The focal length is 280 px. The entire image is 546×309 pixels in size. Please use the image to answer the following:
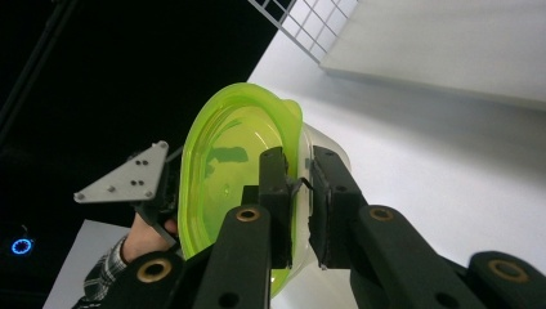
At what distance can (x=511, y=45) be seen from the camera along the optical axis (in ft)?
0.627

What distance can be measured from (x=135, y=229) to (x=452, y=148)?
0.320m

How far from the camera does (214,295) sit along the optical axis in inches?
1.91

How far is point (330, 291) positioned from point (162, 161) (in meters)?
0.198

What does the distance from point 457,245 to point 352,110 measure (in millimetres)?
163

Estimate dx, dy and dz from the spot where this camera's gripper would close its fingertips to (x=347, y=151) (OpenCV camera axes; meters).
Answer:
(0.066, -0.009, 0.170)

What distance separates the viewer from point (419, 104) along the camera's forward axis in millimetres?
242

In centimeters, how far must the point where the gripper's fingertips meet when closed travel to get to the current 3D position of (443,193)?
14.6

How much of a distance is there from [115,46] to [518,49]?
3.568ft

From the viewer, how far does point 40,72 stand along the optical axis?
0.890 metres

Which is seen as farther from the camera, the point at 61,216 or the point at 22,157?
the point at 61,216

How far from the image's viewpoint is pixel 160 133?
1.151 metres

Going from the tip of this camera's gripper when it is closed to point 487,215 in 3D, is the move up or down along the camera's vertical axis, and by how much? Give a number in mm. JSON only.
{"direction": "down", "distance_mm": 33}

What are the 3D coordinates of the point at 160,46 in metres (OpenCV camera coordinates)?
(-0.412, -0.394, 1.024)

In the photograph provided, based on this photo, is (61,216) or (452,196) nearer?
(452,196)

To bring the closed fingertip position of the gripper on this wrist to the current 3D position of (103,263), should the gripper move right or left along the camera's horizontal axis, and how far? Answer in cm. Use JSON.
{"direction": "left", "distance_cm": 24.4}

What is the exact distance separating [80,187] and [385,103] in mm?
1219

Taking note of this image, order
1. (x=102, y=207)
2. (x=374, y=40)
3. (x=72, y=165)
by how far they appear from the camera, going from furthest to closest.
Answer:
(x=102, y=207) > (x=72, y=165) > (x=374, y=40)

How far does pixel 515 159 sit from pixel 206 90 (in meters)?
1.107

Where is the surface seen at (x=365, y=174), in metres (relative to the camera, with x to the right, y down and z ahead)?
(0.085, 0.019, 0.257)

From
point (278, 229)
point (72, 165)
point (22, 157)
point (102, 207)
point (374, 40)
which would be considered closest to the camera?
point (278, 229)

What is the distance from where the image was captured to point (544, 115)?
0.174 metres

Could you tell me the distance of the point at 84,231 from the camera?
1194 millimetres

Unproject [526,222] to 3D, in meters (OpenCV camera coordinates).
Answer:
(0.148, 0.040, 0.162)

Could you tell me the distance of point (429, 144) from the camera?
22.2 centimetres

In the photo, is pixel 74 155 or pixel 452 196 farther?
pixel 74 155

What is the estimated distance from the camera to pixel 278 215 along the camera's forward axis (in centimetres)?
7.9
